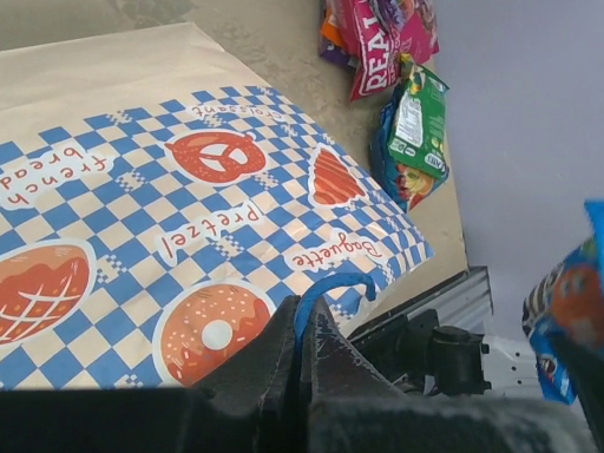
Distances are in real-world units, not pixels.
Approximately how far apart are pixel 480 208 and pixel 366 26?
1.503 feet

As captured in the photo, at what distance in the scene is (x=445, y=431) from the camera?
30 millimetres

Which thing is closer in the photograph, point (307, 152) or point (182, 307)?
point (182, 307)

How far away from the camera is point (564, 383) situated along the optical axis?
21.1 cm

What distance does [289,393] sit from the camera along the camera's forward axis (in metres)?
0.07

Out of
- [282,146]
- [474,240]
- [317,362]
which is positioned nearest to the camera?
[317,362]

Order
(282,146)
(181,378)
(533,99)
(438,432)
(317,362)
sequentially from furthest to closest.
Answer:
(533,99), (282,146), (181,378), (317,362), (438,432)

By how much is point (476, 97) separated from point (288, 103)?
610 millimetres

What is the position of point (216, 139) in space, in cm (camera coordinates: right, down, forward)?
(-4.9, -5.0, 27.0)

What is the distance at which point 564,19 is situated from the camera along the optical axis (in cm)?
69.7

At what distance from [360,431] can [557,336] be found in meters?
0.20

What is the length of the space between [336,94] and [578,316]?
1.754 feet

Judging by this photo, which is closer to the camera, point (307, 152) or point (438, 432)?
point (438, 432)

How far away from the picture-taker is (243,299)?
193mm

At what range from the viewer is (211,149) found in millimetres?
262

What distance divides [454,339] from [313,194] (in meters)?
0.43

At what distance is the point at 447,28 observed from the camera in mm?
843

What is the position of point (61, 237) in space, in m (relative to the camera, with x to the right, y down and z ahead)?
(-0.103, 0.005, 0.202)

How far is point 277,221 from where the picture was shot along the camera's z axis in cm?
23.4

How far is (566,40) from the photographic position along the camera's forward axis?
2.295 feet

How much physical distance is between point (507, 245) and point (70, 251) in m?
0.81

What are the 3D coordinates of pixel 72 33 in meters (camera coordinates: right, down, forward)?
(-0.212, -0.178, 0.433)

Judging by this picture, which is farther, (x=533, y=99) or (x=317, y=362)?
(x=533, y=99)
